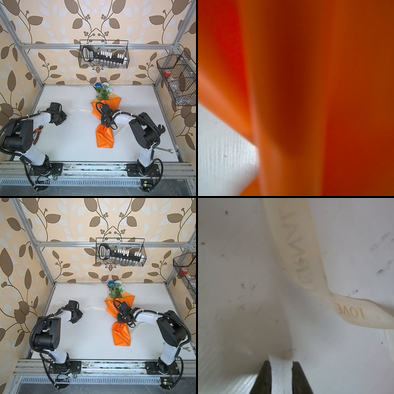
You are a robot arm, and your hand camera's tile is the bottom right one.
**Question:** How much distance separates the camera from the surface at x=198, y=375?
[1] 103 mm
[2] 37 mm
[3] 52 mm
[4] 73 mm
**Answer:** 4

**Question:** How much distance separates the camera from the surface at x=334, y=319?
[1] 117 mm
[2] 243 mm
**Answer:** 1

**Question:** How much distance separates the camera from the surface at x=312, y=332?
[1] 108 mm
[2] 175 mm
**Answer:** 1

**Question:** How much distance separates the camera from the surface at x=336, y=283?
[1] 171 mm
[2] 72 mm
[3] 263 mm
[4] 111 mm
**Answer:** 4

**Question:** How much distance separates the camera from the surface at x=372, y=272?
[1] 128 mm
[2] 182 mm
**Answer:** 1

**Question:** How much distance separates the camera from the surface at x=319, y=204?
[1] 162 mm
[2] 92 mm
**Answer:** 2

